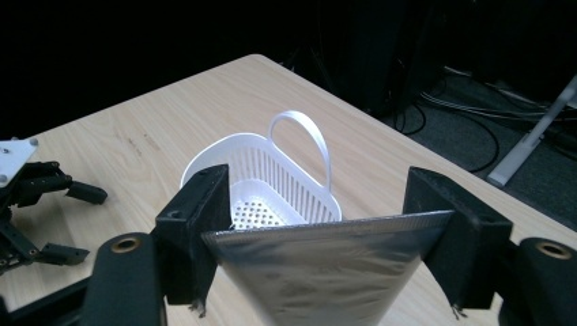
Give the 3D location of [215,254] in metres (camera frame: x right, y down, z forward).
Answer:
(-0.018, 0.023, 0.075)

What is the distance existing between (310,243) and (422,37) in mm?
1362

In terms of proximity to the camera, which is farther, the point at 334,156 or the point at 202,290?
the point at 334,156

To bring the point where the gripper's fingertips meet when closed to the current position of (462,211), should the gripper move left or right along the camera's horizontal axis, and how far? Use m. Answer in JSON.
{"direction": "right", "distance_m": 0.033}

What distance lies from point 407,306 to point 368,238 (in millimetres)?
276

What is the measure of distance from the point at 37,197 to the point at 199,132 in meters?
0.222

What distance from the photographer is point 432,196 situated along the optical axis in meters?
0.085

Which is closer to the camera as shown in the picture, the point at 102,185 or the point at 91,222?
the point at 91,222

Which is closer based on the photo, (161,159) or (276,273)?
(276,273)

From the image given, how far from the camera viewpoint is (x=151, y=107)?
0.528m

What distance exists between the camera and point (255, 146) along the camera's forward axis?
12.97 inches

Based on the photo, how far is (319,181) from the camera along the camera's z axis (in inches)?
16.22

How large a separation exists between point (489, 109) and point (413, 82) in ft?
1.947

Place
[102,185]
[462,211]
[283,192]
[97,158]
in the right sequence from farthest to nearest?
[97,158], [102,185], [283,192], [462,211]

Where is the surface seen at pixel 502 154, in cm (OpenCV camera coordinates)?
(105.5, -4.3, 144.2)

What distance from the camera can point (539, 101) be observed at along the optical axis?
1722 mm

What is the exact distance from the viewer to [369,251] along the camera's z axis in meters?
0.075

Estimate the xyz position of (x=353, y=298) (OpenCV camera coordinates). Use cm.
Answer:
(1.9, 4.0, 8.7)

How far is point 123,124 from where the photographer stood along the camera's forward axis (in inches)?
19.52

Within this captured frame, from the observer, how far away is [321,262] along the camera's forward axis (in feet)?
0.247

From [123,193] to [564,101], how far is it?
166.0cm

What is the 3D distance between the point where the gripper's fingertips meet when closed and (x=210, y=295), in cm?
24.8

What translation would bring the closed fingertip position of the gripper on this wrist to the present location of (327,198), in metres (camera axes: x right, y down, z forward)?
(0.027, 0.026, 0.157)

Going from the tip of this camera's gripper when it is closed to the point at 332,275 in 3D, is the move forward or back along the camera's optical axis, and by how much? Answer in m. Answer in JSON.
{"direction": "back", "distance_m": 0.034}

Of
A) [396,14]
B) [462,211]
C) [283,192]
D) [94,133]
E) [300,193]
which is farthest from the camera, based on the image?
[396,14]

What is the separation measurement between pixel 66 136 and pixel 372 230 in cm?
55.7

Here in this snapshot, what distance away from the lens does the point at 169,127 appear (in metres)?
0.490
